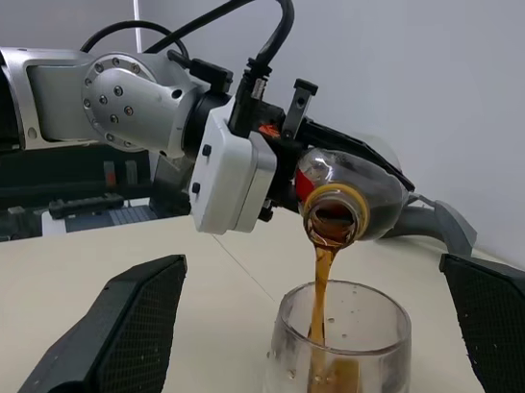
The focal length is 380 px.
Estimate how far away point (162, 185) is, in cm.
89.7
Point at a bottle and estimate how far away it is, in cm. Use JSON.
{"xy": [352, 201], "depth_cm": 17.0}
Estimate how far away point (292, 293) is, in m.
0.247
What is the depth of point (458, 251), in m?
0.512
